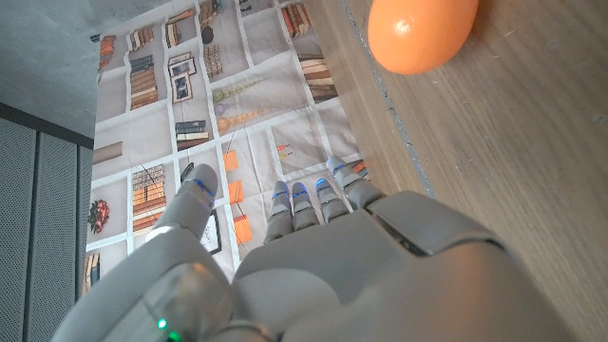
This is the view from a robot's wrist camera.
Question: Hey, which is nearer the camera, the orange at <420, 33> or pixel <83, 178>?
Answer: orange at <420, 33>

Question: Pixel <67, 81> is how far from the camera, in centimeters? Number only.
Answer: 107.7

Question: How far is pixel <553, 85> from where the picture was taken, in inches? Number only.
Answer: 5.1

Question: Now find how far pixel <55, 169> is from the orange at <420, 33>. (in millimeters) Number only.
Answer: 1837

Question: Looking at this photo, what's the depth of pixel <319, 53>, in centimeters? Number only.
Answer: 69.9

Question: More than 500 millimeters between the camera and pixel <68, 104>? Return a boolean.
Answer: true

